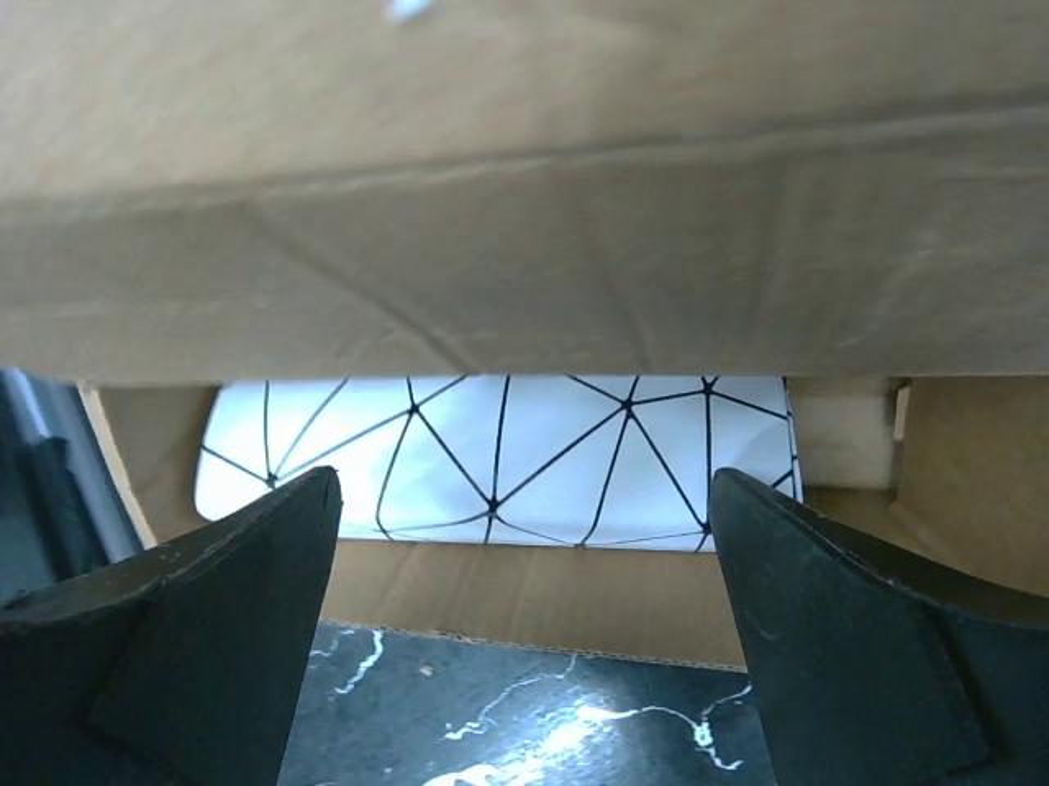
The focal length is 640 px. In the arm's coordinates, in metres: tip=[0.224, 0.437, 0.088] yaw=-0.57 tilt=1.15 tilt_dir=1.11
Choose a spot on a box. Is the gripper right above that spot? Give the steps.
Box: at (231, 167)
Going straight down, the gripper lands at: (537, 491)
Error right in the image ≈ -0.014 m
Error up in the image ≈ 0.025 m
Image right, in the arm's axes = (cos(yaw), sin(yaw)) = (cos(-0.57), sin(-0.57)) = (0.842, -0.540)
Image up, in the arm's axes = (-sin(yaw), cos(yaw)) = (0.540, 0.842)
Move = error right × image right + error up × image up = -0.014 × (0.842, -0.540) + 0.025 × (0.540, 0.842) = (0.002, 0.029) m
New position = tip + move = (0.224, 0.437) + (0.002, 0.029) = (0.226, 0.466) m
Length of the move = √(0.002² + 0.029²) = 0.029 m
Lined up (within 0.02 m)? 0.029 ≥ 0.02, so no
